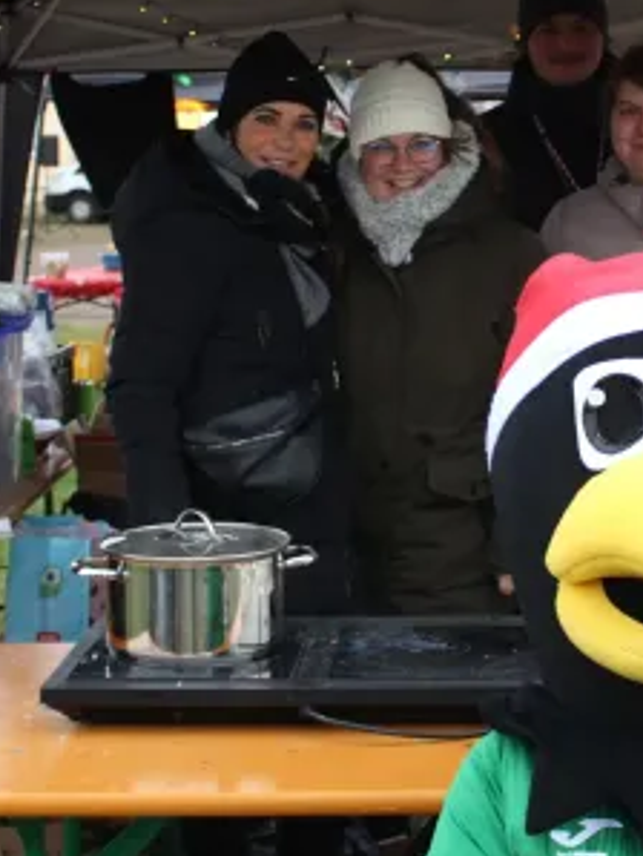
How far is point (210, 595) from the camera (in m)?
2.37
